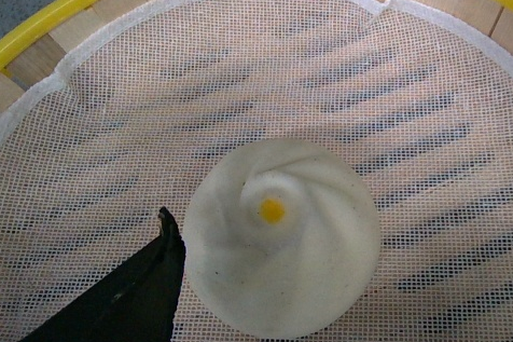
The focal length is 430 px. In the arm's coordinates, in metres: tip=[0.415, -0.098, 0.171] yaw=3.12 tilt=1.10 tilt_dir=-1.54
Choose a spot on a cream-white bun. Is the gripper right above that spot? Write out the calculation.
Cream-white bun: pixel (281, 232)
Where the gripper would land: (355, 262)
Offset right in the picture ≈ -0.018 m
Offset up in the picture ≈ 0.005 m
Picture right, in the arm's axes = (cos(yaw), sin(yaw)) = (cos(3.12), sin(3.12)) = (-1.000, 0.022)
Picture up, in the arm's axes = (-sin(yaw), cos(yaw)) = (-0.022, -1.000)
Move = offset right × picture right + offset up × picture up = -0.018 × (-1.000, 0.022) + 0.005 × (-0.022, -1.000) = (0.018, -0.005) m
New position = tip + move = (0.415, -0.098) + (0.018, -0.005) = (0.433, -0.103) m
Distance to move = √(0.018² + (-0.005)²) = 0.019 m
Lined up (within 0.02 m)? 0.019 < 0.02, so yes
